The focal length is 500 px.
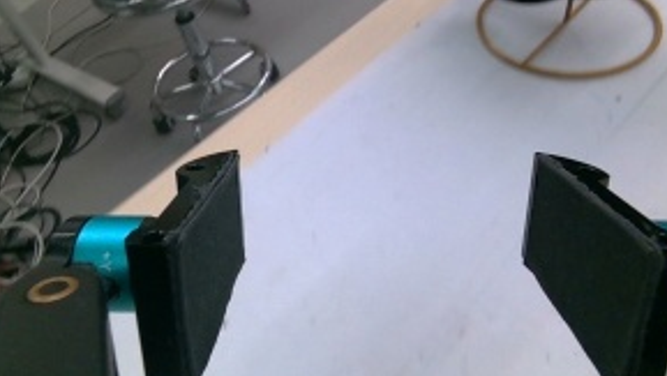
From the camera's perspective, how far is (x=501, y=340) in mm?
295

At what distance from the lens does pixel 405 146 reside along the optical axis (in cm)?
39.5

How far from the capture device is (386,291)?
324 mm

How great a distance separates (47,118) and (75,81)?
13.7cm

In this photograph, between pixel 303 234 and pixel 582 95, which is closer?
pixel 303 234

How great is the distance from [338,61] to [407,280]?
0.26 m

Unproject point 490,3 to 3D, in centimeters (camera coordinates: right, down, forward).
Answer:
(15.7, -18.4, 48.9)

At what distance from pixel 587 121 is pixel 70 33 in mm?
1898

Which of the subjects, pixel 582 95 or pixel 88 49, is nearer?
pixel 582 95

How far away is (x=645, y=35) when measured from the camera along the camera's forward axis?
1.412 feet

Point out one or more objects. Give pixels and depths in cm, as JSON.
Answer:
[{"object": "stand", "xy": [568, 38], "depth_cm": 44.3}]

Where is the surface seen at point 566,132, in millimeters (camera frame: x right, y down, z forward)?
(178, -42, 379)

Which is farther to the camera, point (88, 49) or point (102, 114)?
point (88, 49)

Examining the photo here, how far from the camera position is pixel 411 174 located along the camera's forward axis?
0.38m

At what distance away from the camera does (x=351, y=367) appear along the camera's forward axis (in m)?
0.30

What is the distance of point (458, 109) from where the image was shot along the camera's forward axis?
1.347 ft

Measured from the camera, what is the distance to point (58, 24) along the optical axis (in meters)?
1.85

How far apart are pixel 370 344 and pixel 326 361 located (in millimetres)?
28
